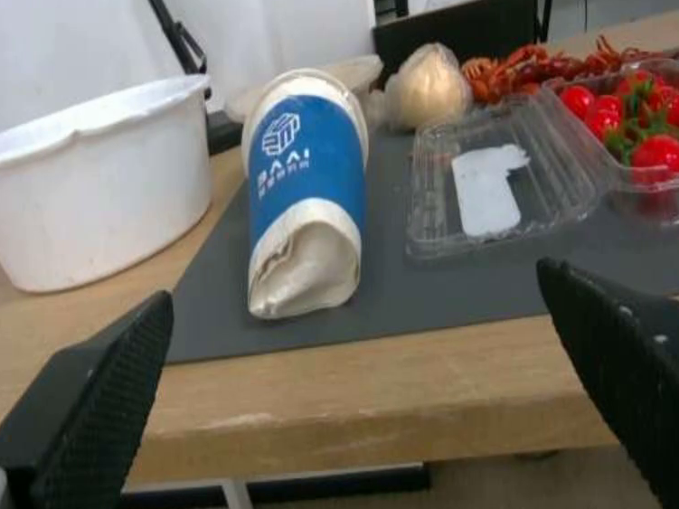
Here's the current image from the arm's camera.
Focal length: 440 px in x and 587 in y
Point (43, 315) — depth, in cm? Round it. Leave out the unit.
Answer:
32
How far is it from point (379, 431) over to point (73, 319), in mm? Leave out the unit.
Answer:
245
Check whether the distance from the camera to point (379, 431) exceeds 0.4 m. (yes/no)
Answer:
No.
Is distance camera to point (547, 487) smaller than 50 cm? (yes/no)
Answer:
No.
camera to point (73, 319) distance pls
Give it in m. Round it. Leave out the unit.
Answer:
0.31
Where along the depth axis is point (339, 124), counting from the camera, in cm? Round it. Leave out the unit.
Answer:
28
